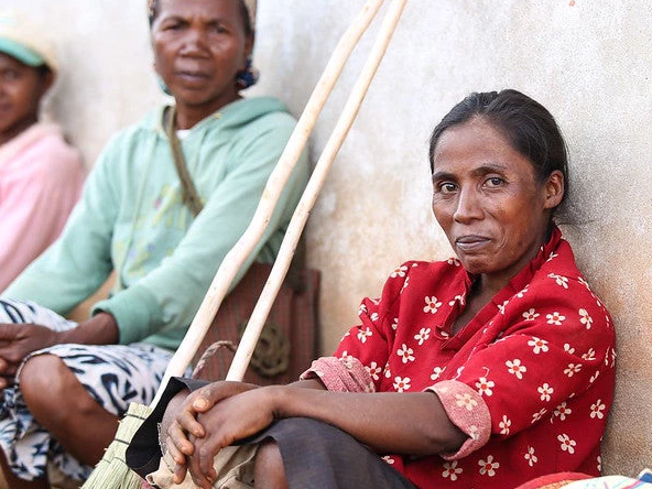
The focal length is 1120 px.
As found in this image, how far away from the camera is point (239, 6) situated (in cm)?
373

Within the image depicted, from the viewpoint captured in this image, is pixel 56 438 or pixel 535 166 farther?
pixel 56 438

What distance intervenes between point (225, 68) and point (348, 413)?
1.87 m

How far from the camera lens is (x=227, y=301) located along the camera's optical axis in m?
3.43

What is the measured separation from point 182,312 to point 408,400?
1428mm

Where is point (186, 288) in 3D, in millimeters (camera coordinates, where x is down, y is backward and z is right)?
(130, -3363, -417)

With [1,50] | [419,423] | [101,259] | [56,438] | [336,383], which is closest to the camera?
[419,423]

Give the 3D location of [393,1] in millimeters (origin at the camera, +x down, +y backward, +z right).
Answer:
(-629, -2915, 176)

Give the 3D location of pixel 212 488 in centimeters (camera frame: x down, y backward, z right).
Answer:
(47, -216, -22)

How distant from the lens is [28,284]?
386 centimetres

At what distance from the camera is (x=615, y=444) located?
2.42 metres

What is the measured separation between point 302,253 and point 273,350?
385mm

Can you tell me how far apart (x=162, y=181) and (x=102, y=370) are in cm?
84

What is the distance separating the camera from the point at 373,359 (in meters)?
2.56

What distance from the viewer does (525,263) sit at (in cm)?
242

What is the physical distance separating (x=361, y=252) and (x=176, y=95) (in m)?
0.87

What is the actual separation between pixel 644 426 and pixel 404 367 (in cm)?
53

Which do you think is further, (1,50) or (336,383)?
(1,50)

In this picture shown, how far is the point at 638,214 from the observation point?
2.38 metres

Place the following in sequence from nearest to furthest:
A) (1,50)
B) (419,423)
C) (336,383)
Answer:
(419,423) → (336,383) → (1,50)

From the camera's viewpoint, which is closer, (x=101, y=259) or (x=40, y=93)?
(x=101, y=259)

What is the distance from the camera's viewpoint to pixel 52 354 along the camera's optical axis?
10.1 feet

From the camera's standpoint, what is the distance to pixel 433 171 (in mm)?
2505
